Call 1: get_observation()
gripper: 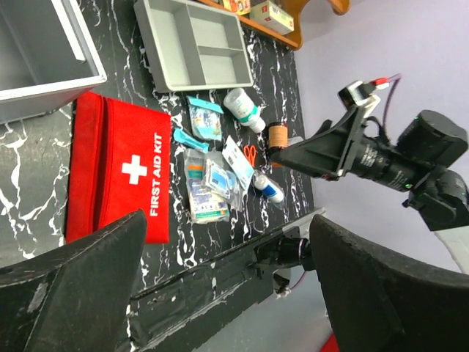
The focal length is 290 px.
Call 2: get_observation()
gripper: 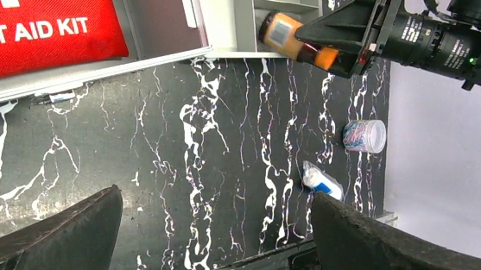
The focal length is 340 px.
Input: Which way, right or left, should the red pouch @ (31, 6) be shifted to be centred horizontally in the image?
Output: right
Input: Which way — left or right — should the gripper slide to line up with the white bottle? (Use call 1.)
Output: right
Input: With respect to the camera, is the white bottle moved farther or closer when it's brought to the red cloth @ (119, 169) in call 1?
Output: closer
